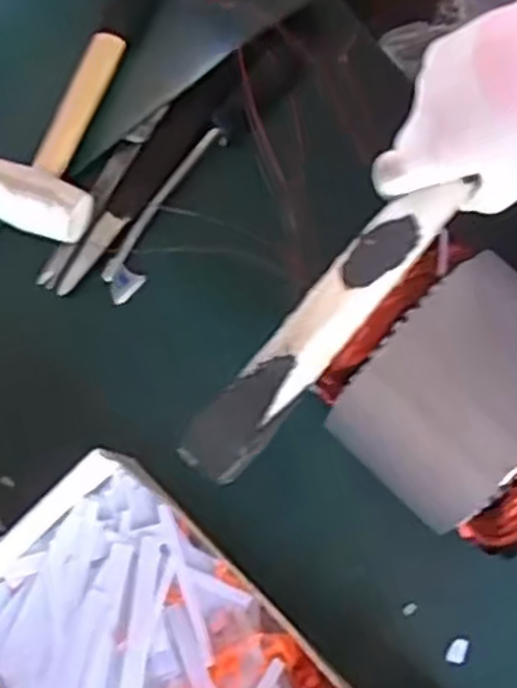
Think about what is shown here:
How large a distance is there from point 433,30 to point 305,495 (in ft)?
2.243

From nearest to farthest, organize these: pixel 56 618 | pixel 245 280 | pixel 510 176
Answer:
1. pixel 510 176
2. pixel 56 618
3. pixel 245 280

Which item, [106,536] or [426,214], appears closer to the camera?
[426,214]

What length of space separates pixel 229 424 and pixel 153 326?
0.664 ft

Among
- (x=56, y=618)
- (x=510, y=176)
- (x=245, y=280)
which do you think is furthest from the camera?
(x=245, y=280)

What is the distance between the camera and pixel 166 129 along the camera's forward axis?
668 millimetres

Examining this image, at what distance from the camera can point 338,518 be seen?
23.36 inches

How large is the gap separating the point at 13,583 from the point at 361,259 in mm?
330

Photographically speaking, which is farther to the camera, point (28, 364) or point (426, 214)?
point (28, 364)

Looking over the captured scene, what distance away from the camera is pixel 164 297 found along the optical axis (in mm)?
651

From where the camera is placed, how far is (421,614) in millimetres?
585

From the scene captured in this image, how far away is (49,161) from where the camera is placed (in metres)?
0.653

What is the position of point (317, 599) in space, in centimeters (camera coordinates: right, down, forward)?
(4.3, 18.0, 59.1)

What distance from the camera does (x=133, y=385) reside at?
0.650 m

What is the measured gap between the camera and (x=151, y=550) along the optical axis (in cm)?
57.4

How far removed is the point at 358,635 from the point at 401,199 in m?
0.313

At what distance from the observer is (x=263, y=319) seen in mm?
630

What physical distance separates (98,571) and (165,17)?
17.37 inches

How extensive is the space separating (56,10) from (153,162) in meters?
0.209

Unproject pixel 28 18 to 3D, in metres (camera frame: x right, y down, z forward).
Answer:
(-0.205, -0.293, 0.761)

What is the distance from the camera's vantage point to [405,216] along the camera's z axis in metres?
0.457

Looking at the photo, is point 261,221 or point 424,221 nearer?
point 424,221

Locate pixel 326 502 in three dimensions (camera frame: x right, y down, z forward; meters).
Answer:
(0.049, 0.113, 0.593)
